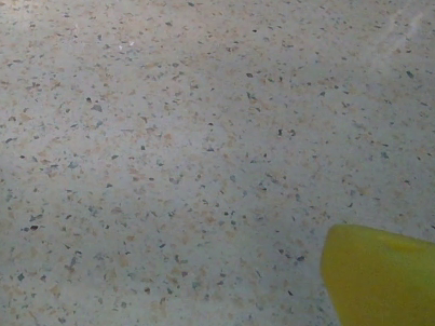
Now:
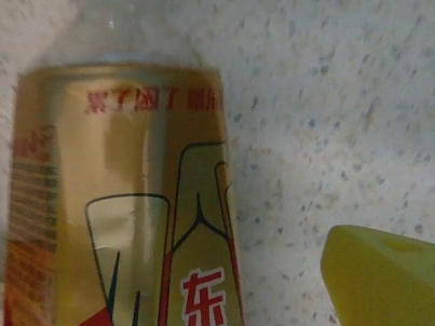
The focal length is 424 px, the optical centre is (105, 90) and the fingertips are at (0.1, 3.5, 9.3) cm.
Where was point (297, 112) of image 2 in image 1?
[8, 267]
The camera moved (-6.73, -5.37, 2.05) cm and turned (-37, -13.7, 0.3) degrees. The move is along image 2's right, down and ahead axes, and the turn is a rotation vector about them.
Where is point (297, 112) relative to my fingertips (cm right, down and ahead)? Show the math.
Same point in image 1: (8, 267)
Lens distortion: small
With the camera's turn undone = (8, 267) rotated by (37, 13.7, -0.3) degrees = (117, -20)
Shift in x = 117 - 297 = -180 px
Pixels from centre = 117 - 105 = 12 px
Depth = (focal length * move right - pixels from centre * move ahead) / shift = (424 * (-6.73) - 12 * 2.05) / (-180) = (-2853.52 - 24.6) / (-180) = -2878.12 / (-180) = 16.0 cm
Right of the camera = (x - centre x) * depth / focal length = (297 - 105) * 16.0 / 424 = 7.2 cm
Down from the camera = (y - centre y) * depth / focal length = (112 - 90) * 16.0 / 424 = 0.8 cm
Offset = (right, down, depth) - fingertips = (7.2, 0.8, 16.0) - (0.1, 3.5, 9.3) = (7.1, -2.7, 6.7) cm
If I closed now, would that point be between the fingertips? no
